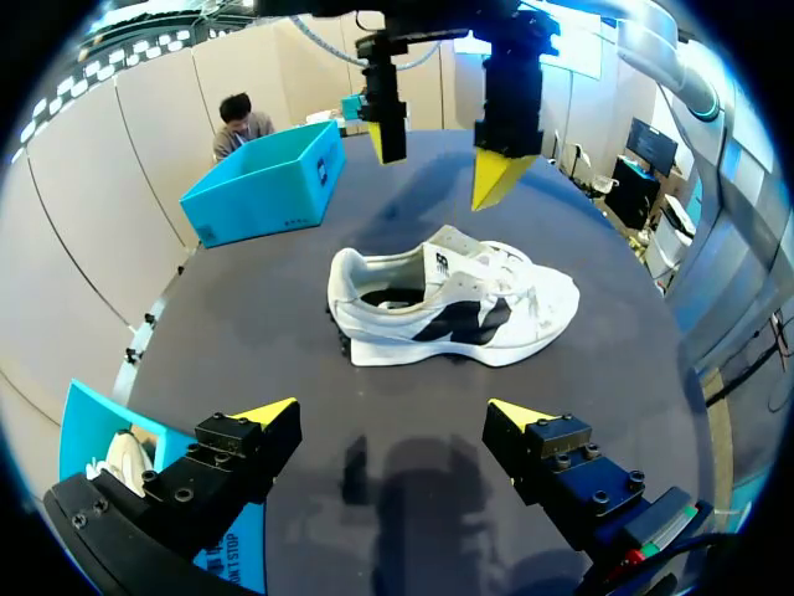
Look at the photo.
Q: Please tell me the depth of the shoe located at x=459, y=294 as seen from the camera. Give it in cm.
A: 22.0 cm
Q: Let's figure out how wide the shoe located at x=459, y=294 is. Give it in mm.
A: 127 mm
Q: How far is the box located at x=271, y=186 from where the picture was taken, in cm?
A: 39.4 cm
